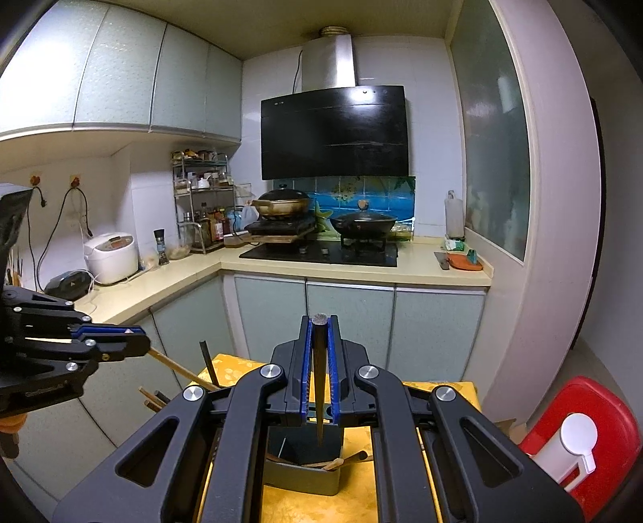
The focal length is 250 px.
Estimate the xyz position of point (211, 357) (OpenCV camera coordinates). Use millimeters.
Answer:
(-537, 462, 1087)

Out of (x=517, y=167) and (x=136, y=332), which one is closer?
(x=136, y=332)

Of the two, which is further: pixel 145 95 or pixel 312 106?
pixel 312 106

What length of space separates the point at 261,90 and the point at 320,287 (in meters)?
1.39

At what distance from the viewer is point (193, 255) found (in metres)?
1.27

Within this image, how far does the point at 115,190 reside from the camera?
98.3 centimetres

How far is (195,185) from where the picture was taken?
1.23m

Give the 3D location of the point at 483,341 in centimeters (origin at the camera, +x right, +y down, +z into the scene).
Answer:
(65.2, 30.5, 79.1)

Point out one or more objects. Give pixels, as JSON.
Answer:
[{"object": "holder", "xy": [302, 479]}]

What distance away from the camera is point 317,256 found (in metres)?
1.13

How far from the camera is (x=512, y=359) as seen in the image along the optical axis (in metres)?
0.58

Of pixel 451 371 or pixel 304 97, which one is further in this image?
pixel 304 97

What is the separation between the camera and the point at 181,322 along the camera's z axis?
0.90m

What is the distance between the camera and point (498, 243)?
0.77 meters

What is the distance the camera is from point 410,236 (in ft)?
4.53

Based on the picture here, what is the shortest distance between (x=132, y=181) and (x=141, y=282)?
53.5cm

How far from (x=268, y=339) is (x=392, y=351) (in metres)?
0.61

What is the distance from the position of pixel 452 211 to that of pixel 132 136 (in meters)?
1.66
